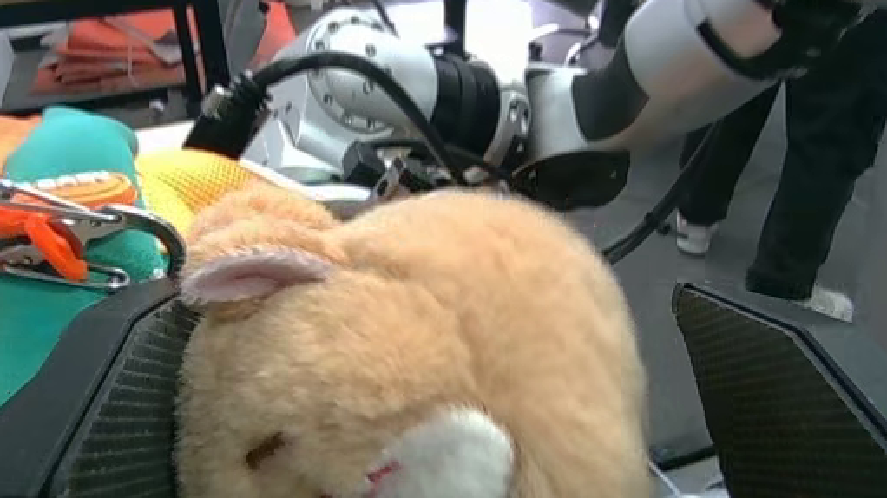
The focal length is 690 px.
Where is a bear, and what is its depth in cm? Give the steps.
Pixel: (417, 431)
Opposite edges: (179, 426), (644, 426)
Span in pixels = 644 − 179 = 465 px
Physical span ≈ 5.9 cm
Distance = focal length × physical span / span in pixels = 690 × 5.9 / 465 = 8.8 cm
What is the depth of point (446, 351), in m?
0.08
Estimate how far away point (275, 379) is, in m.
0.08
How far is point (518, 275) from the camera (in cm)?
9.0
